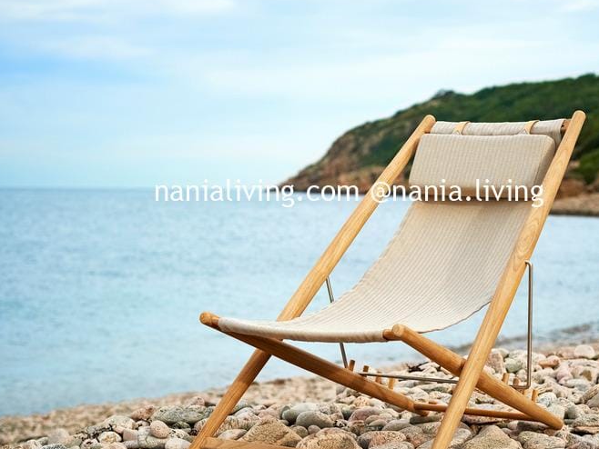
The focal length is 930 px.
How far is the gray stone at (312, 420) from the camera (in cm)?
372.3
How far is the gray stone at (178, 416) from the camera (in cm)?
394.5
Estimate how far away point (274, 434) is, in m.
3.496
